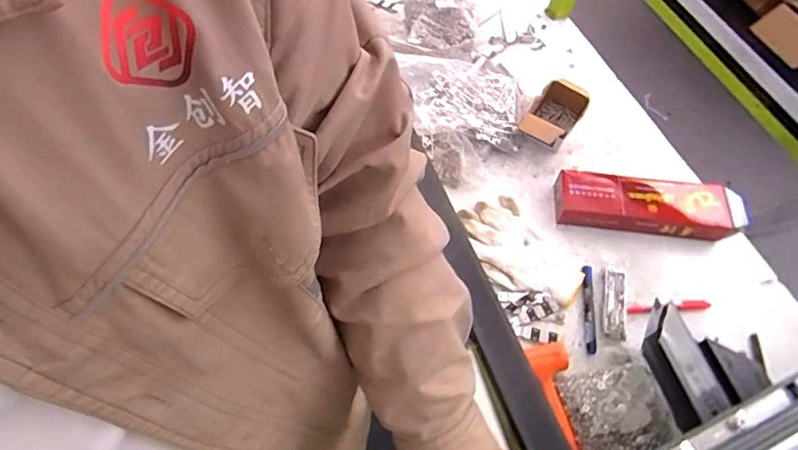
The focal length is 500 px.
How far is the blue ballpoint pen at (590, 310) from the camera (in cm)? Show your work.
Edges: (587, 265), (590, 355)
Real span parallel to the image plane ≈ 14.5 cm
Span in the image = √((590 - 587)² + (355 - 265)²) = 90 px
Distance = focal length · real span / span in the image = 500 · 14.5 / 90 = 80.6 cm
